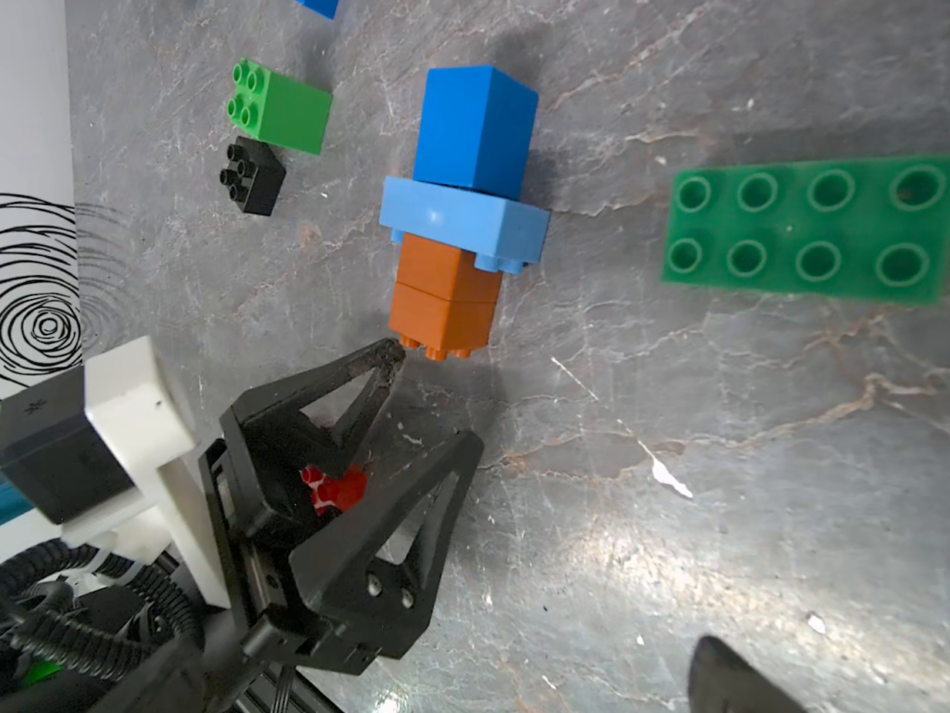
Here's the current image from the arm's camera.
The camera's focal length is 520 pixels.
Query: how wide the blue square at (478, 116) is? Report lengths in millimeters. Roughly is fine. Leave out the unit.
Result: 43
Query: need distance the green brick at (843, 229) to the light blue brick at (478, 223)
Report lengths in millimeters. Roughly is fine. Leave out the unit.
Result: 107
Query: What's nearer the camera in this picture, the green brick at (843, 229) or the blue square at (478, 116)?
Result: green brick
